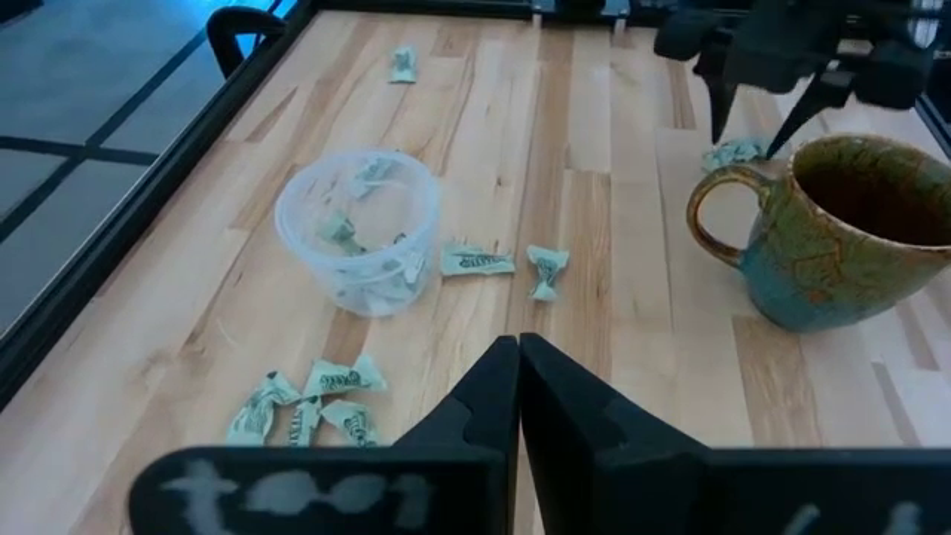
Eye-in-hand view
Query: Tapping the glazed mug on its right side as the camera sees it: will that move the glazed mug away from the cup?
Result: No.
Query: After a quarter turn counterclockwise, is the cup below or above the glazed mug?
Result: Below.
